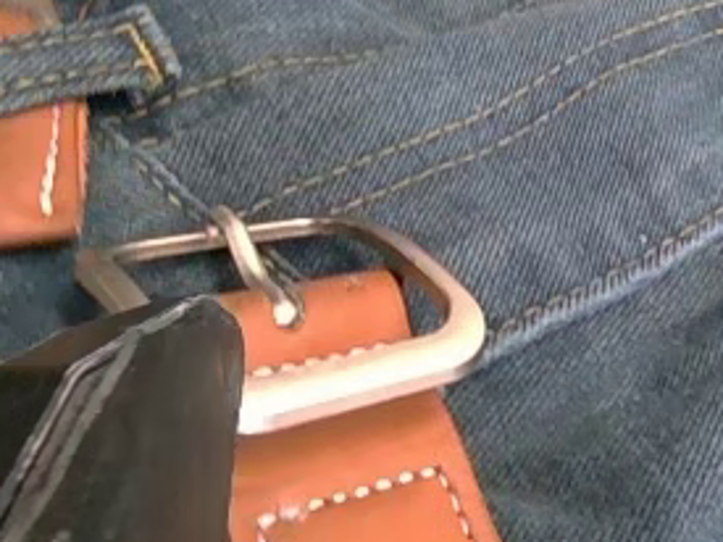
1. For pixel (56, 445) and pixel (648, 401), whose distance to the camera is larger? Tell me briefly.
Pixel (648, 401) is further.
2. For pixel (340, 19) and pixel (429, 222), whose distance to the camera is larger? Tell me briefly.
Pixel (340, 19) is further.
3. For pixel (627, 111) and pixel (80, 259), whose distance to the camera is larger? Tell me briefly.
Pixel (627, 111) is further.
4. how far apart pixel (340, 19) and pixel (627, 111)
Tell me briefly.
roughly 5.6cm
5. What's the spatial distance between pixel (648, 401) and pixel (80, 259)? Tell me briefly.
The distance is about 8.4cm.
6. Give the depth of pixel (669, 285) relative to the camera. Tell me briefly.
I'd estimate 16.6cm.
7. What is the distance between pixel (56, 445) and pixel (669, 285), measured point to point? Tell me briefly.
Around 11.9cm.
